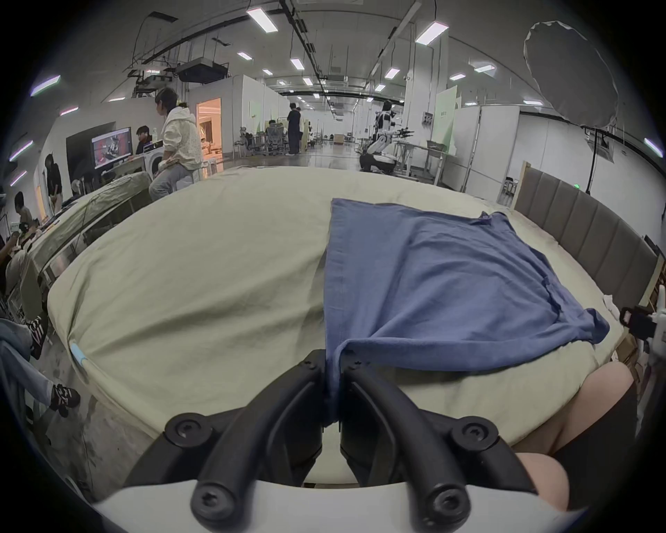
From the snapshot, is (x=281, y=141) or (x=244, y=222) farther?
(x=281, y=141)

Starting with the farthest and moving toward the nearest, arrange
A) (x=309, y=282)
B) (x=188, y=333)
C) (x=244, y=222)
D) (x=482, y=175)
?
(x=482, y=175), (x=244, y=222), (x=309, y=282), (x=188, y=333)

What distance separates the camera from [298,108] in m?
4.720

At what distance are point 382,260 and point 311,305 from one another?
12.9 cm

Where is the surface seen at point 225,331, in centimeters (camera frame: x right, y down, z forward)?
(-10.9, 6.4, 17.4)

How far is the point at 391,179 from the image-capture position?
888mm

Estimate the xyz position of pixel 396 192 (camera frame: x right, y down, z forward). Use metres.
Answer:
(0.233, -0.274, 0.666)

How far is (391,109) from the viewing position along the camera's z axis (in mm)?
3053

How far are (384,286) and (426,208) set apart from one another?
440 mm

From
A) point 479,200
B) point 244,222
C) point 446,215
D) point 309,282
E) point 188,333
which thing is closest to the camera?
point 188,333

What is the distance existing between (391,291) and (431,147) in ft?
13.268

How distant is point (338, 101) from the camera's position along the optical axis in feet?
18.590

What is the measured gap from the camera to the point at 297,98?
5584mm

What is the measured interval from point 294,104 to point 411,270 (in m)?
6.793

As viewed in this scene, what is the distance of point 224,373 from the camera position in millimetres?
139

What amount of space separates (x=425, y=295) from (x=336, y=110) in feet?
26.974

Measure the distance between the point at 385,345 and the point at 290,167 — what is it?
1059mm

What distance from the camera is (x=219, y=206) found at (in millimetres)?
456

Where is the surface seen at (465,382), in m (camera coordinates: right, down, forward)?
(0.132, 0.115, 0.146)

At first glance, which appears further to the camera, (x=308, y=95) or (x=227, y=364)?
(x=308, y=95)

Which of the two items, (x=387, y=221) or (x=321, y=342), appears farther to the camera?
(x=387, y=221)

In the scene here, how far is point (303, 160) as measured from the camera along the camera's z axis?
15.469 ft

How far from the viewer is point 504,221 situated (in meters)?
0.502
